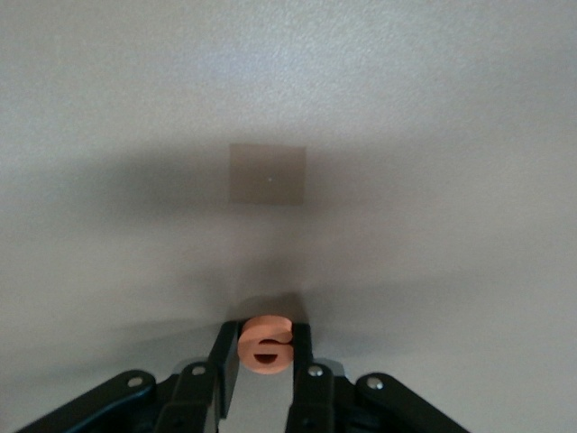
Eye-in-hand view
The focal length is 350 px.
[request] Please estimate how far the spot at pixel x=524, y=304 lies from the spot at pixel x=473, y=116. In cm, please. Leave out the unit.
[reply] 8.6
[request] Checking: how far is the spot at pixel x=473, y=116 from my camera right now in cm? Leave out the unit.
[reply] 13.1
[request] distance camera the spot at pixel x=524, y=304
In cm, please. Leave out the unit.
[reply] 15.2
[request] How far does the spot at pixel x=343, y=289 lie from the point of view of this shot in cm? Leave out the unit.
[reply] 14.9
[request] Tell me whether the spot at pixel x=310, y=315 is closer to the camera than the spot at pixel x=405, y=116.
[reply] No
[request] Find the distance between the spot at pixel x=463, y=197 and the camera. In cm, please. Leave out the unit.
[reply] 13.9
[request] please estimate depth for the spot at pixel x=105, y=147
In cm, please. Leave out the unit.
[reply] 13.3
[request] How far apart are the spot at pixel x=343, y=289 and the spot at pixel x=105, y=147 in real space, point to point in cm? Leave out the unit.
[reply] 11.1
